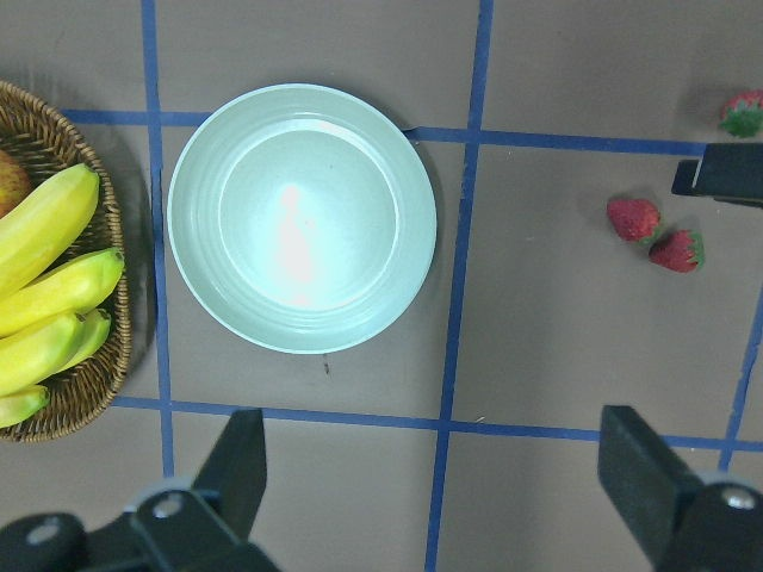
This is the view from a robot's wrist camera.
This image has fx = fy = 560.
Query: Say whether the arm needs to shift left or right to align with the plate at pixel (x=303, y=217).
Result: left
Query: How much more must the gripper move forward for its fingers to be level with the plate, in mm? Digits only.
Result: 275
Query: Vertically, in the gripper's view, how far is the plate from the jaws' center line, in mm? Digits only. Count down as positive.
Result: -33
